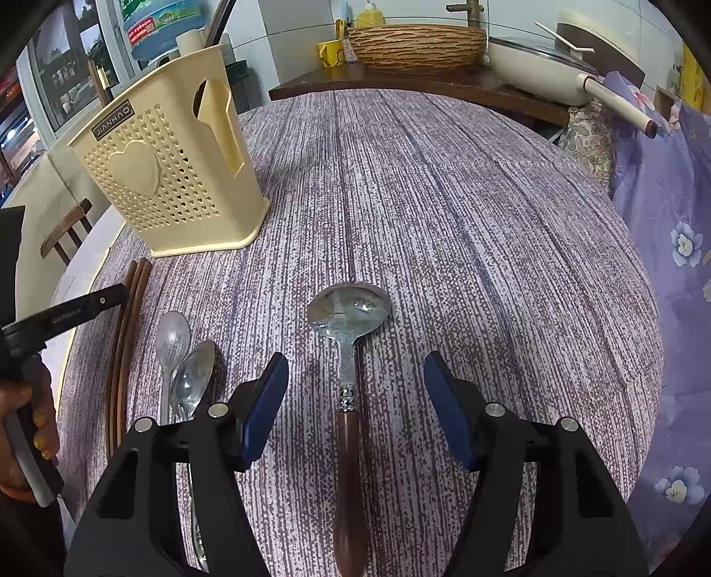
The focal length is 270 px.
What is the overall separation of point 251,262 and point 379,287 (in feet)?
0.33

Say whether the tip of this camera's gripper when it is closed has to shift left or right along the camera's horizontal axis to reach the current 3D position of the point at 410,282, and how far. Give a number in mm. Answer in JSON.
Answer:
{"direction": "right", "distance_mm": 33}

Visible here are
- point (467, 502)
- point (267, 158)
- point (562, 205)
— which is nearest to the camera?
point (467, 502)

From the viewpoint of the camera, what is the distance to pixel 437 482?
100mm

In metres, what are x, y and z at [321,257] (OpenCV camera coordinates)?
(-0.025, -0.020, 0.190)

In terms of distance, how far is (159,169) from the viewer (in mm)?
141

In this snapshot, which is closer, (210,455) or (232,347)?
(210,455)

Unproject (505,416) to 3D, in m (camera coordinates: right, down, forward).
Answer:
(0.046, 0.040, 0.069)

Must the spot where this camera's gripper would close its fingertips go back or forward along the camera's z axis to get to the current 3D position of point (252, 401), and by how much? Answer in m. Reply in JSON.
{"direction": "back", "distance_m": 0.049}

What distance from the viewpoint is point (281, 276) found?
18.5cm

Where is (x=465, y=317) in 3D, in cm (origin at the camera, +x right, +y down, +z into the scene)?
(6.4, 1.8, 15.0)

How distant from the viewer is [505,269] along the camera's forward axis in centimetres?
16.2

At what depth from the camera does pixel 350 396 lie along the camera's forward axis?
0.13 metres

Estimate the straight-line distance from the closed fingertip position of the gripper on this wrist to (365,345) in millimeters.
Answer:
20

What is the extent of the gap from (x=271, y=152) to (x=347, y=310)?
259 mm

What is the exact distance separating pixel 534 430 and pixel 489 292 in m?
0.10

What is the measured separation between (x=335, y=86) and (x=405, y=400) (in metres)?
0.71

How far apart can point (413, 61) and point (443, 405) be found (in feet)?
2.29

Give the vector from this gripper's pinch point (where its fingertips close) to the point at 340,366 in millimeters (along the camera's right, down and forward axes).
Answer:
(-10, 7, 14)

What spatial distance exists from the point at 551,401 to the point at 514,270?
89 mm

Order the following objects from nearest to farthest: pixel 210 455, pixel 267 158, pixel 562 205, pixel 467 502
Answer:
pixel 210 455
pixel 467 502
pixel 562 205
pixel 267 158

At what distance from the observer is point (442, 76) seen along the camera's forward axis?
1.615ft

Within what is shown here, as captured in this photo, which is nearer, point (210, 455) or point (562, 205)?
point (210, 455)

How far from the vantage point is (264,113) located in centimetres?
43.6

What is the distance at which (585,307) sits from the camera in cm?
13.7

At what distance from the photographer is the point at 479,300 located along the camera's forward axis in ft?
0.51

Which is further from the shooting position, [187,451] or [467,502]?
[467,502]
